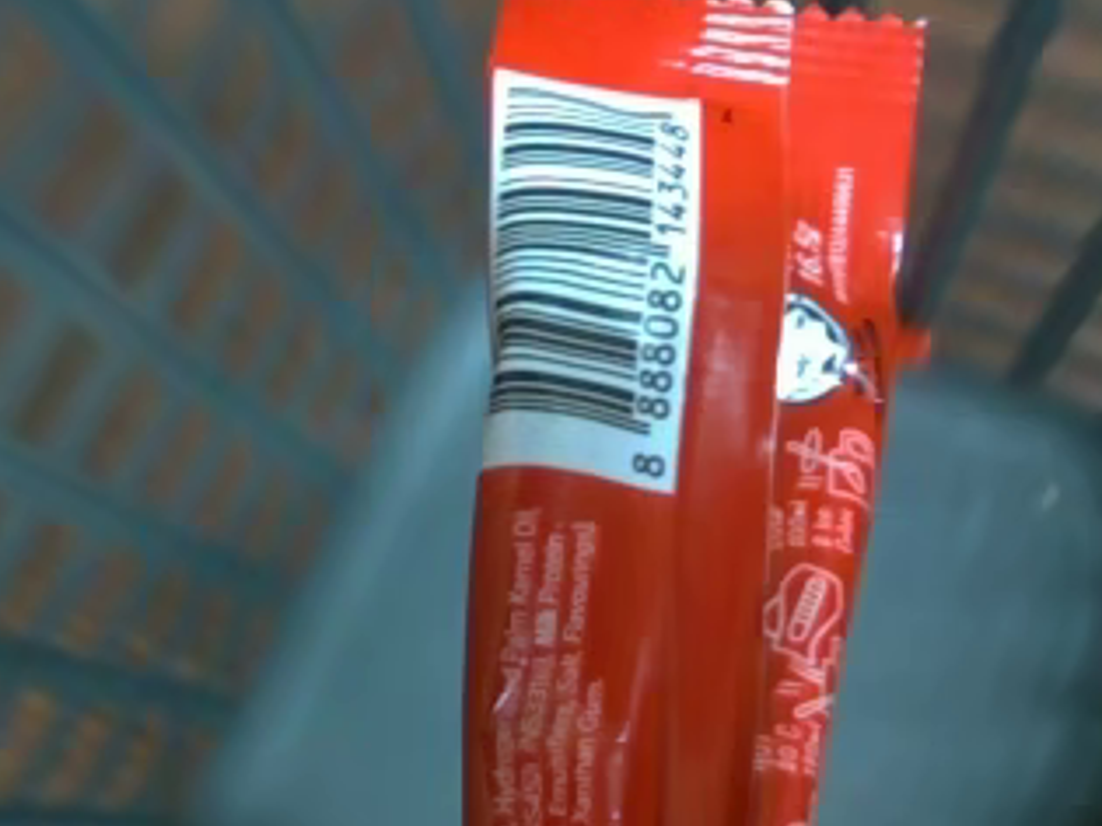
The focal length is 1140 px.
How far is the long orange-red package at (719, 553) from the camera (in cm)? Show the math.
Actual size ≈ 2.2 cm
Edge pixels: (473, 543), (857, 560)
Apparent size = √((857 − 473)² + (560 − 543)²) = 384 px
Depth = focal length × actual size / apparent size = 1140 × 2.2 / 384 = 6.5 cm
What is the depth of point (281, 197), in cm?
26.1
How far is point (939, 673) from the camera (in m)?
0.323
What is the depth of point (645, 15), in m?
0.067
